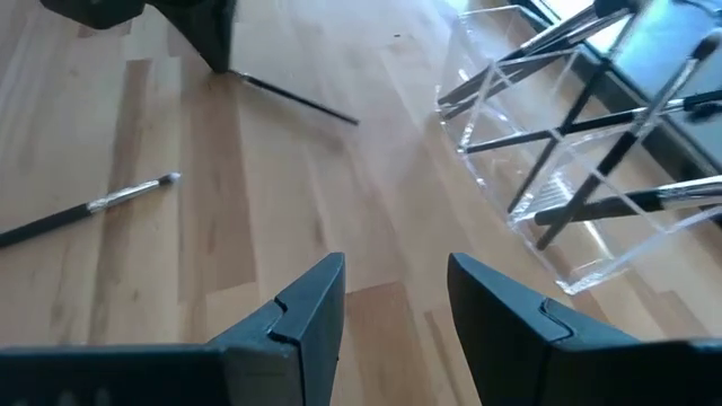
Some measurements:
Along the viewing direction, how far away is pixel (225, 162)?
Approx. 26.0 cm
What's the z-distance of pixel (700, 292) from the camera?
Approx. 23.1 cm
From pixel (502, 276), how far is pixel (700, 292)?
Approx. 23.0 cm
